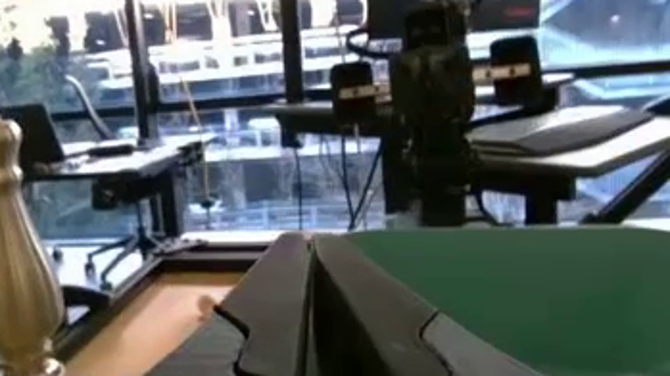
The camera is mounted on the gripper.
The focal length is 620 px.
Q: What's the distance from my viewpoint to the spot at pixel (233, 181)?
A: 3.51 m.
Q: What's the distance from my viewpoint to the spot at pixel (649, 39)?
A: 3.58 m.
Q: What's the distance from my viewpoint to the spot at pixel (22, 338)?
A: 0.37 m.
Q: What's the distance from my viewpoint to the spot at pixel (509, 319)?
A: 0.55 m.
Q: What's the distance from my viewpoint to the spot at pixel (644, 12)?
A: 3.55 m.
